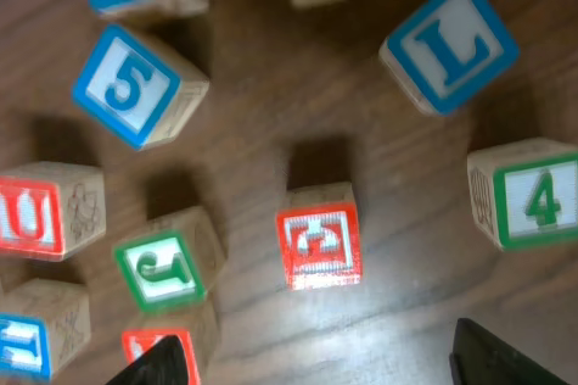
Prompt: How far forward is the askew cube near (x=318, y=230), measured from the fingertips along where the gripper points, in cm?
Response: Roughly 5.6 cm

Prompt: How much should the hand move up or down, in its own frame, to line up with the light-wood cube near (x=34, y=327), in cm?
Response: Down: 4.1 cm

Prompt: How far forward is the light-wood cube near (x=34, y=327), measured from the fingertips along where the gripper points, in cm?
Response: Roughly 6.0 cm

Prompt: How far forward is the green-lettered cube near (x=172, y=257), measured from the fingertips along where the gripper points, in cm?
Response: Roughly 5.9 cm

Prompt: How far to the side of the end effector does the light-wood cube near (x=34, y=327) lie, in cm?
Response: Left: 11.7 cm

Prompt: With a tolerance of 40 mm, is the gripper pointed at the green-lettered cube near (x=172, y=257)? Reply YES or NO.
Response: NO

